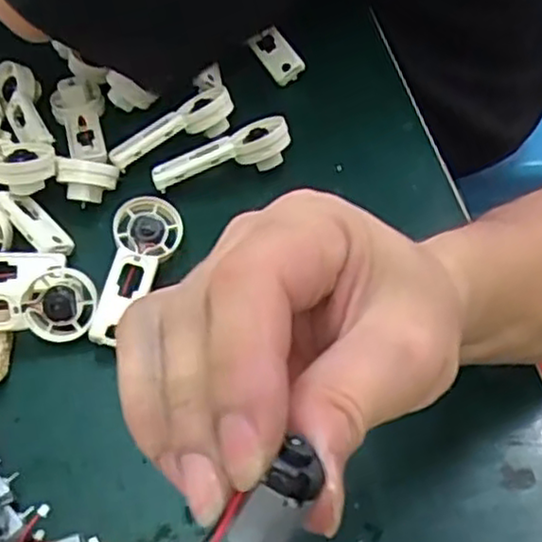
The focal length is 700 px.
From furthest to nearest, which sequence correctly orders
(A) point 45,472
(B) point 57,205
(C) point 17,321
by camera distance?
(B) point 57,205
(C) point 17,321
(A) point 45,472

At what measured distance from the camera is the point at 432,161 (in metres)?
0.474

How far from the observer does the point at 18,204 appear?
0.436 metres

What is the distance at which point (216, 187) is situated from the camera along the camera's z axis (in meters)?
0.462

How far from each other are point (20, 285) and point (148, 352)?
26.5 centimetres

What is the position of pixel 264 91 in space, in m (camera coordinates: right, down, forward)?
(-0.005, -0.131, 0.508)

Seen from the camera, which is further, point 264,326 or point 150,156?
point 150,156

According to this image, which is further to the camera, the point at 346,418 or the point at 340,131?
the point at 340,131

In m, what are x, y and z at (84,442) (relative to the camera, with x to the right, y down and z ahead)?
(-0.096, 0.088, 0.362)

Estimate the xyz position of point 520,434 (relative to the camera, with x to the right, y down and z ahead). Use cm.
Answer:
(12.0, 7.9, 34.6)

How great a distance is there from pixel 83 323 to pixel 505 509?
0.772 feet

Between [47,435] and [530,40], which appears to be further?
[530,40]

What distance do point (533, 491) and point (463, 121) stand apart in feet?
1.466

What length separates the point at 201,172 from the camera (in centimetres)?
45.6

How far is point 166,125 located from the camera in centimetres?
47.4

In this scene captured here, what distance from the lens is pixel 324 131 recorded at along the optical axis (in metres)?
0.485

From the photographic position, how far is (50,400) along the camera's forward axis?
37.7 cm

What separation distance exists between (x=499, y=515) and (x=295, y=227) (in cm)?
21.2

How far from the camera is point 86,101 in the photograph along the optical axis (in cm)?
51.1

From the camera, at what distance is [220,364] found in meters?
0.150

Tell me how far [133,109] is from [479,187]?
1.534 feet

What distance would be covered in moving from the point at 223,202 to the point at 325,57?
6.00 inches

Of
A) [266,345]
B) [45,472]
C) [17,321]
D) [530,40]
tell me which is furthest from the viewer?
[530,40]
